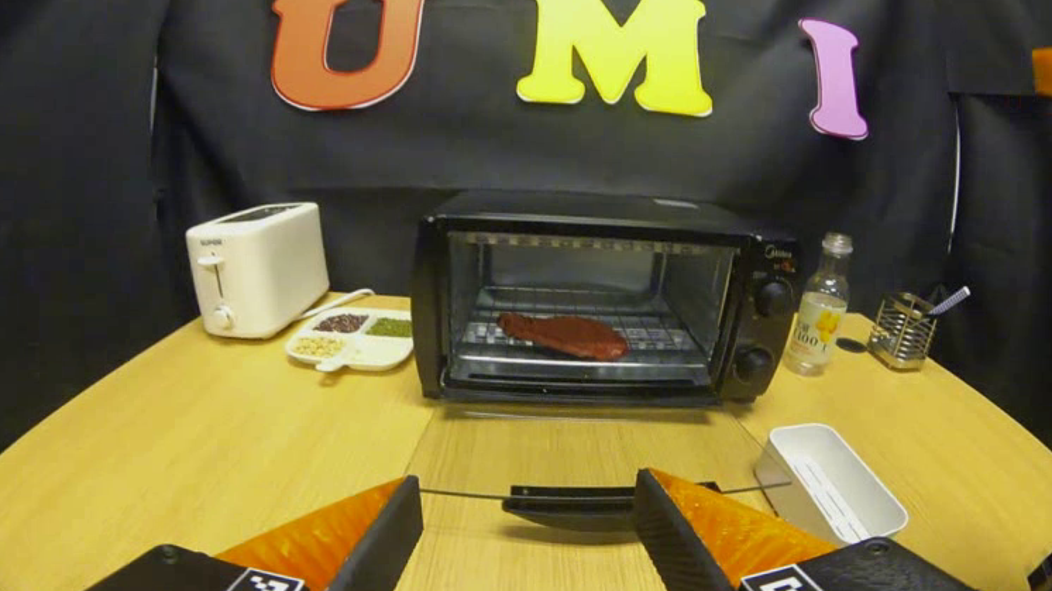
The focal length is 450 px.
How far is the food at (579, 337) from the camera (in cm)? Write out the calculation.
Actual size ~ 13.2 cm
Edges: (501, 315), (628, 351)
Apparent size = sqrt((628 - 501)**2 + (351 - 315)**2) = 132 px
Depth = focal length * actual size / apparent size = 450 * 13.2 / 132 = 45.0 cm
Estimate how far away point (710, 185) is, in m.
0.727
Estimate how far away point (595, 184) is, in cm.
73.1
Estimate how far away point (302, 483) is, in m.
0.282
